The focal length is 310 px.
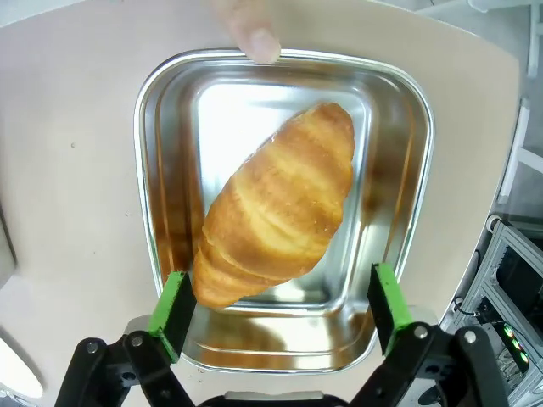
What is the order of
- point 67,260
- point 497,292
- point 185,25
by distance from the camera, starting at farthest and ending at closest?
point 497,292 → point 67,260 → point 185,25

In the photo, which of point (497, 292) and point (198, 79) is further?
point (497, 292)

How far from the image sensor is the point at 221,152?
0.605ft

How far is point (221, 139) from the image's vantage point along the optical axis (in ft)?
0.596

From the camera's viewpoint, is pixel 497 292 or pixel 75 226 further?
pixel 497 292

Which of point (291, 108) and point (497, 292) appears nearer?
point (291, 108)

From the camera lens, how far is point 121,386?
0.291 feet

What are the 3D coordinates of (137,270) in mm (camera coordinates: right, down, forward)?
(-98, 43, 218)

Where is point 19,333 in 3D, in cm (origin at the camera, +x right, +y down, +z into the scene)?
(-30.8, 15.0, 27.4)

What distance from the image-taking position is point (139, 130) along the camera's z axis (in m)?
0.137

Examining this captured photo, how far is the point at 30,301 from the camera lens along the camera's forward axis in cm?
24.9

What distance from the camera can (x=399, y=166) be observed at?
6.28 inches

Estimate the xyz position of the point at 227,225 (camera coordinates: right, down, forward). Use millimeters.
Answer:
(-19, 6, 150)

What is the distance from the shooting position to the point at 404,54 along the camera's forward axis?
0.158 meters

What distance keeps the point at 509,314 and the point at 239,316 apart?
53.50 inches

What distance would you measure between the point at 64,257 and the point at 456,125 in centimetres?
31.1

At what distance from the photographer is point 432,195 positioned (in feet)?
0.622

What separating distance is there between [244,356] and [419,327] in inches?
5.51

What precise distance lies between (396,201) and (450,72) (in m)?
0.093

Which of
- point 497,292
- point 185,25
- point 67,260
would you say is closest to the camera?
point 185,25

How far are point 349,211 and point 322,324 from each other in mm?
85

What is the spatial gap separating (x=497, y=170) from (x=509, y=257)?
1.265 metres

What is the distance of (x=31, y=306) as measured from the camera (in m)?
0.251
